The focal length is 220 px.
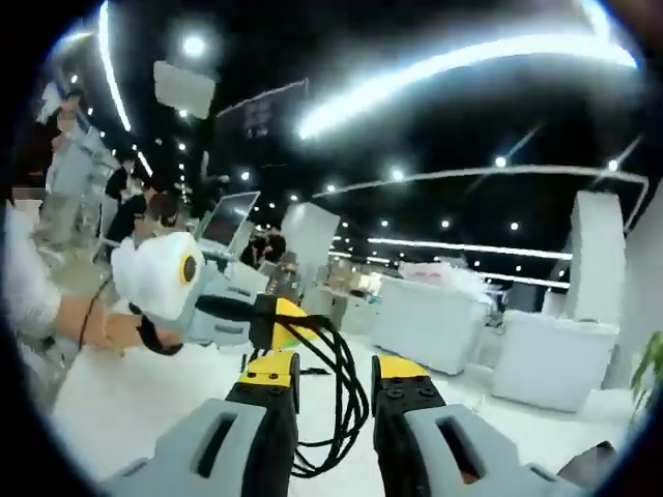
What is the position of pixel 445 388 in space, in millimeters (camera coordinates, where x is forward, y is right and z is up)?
(455, 282, -379)

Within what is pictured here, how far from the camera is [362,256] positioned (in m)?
5.69

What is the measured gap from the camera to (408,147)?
2.77m

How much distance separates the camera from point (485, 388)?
17.95 inches

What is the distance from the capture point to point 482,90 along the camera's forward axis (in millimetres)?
1404

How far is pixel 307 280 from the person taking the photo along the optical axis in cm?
498.3

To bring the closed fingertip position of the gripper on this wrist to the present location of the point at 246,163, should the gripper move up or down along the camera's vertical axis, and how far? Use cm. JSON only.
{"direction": "up", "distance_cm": 40.8}

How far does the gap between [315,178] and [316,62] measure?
2879 mm

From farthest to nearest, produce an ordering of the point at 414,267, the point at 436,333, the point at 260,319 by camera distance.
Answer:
the point at 414,267
the point at 436,333
the point at 260,319

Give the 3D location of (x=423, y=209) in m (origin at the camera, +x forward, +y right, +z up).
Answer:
(4.275, 1.688, 0.812)

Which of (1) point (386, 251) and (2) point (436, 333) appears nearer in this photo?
(2) point (436, 333)

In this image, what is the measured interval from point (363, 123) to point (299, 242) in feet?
11.01

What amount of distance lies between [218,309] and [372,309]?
9.550 feet

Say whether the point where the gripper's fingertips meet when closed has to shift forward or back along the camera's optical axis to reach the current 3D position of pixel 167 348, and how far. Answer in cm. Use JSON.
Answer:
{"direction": "forward", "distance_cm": 3.5}

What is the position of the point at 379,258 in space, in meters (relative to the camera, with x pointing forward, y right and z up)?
(5.532, 0.971, -0.241)

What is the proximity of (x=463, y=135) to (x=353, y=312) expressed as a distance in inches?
113.63

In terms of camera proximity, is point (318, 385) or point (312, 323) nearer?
point (312, 323)

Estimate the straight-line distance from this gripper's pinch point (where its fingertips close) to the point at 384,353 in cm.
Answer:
70.4

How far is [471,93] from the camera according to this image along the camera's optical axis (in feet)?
4.96

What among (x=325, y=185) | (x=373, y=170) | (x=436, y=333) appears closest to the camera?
(x=436, y=333)

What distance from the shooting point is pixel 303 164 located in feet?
13.30

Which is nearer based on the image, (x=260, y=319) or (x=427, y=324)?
(x=260, y=319)

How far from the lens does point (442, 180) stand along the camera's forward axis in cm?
319.8

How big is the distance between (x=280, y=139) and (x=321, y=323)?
0.71 meters

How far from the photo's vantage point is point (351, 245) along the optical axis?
19.103 feet

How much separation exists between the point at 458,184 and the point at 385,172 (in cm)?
125.1

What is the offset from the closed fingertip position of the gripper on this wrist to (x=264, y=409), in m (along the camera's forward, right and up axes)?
(-0.078, -0.034, 0.007)
